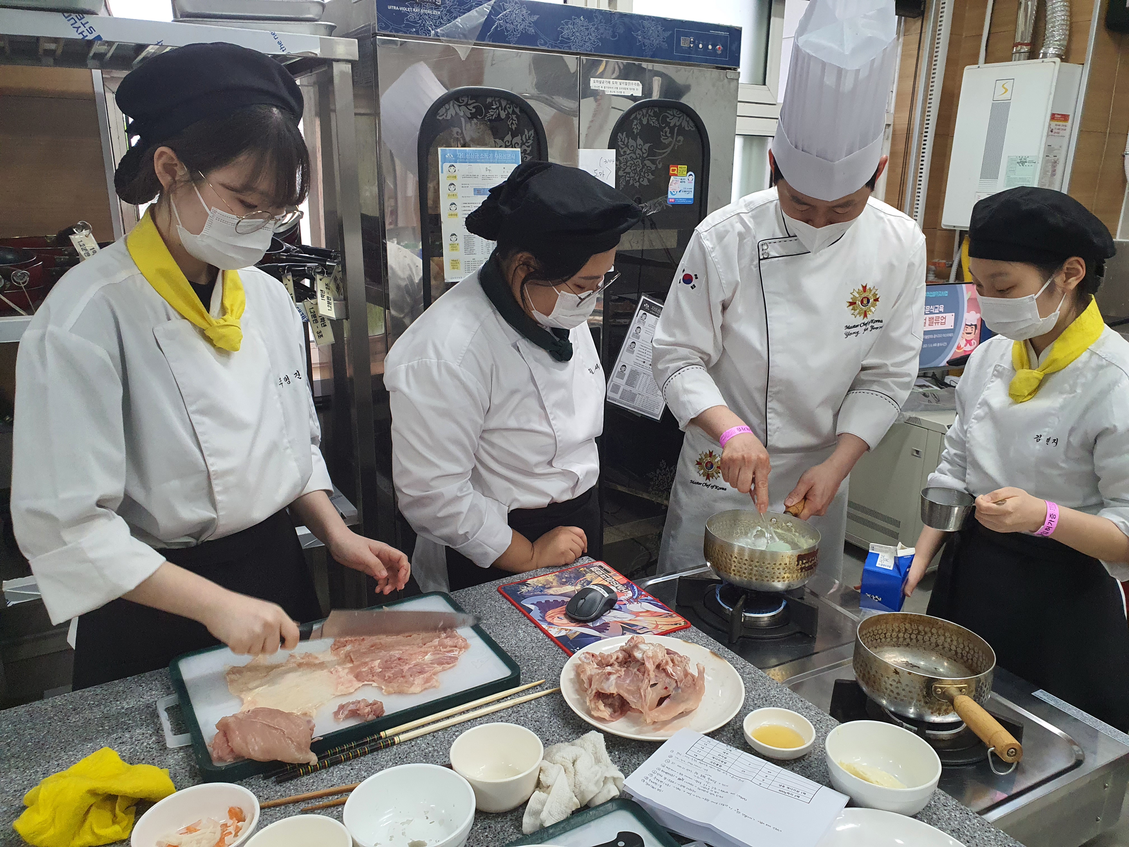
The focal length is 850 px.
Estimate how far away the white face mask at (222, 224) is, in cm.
104.5
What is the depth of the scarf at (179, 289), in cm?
113.0
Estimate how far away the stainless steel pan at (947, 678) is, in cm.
114.4
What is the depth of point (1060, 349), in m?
1.397
